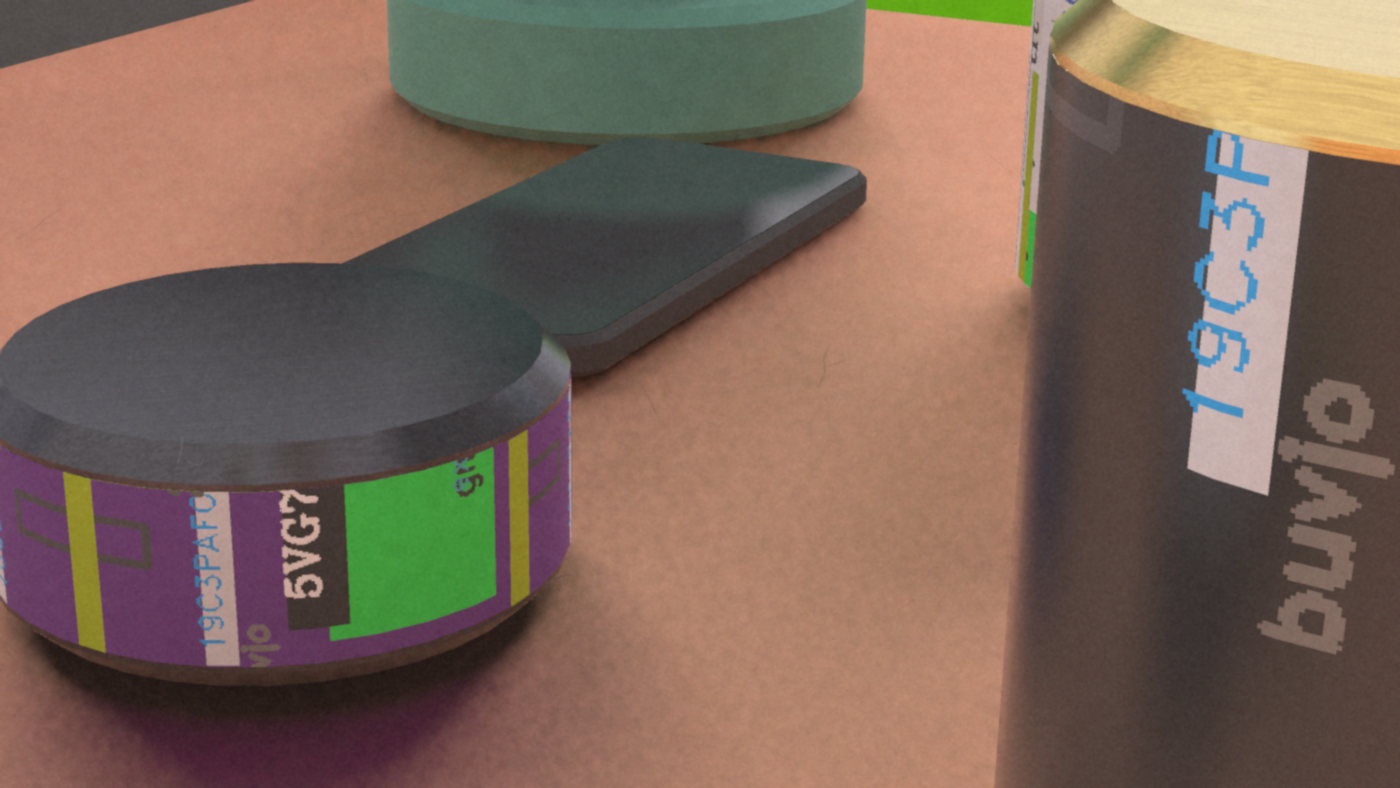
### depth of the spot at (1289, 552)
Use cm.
16.2 cm.

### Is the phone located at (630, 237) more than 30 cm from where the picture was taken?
Yes.

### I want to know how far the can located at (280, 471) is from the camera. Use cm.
28.3 cm.

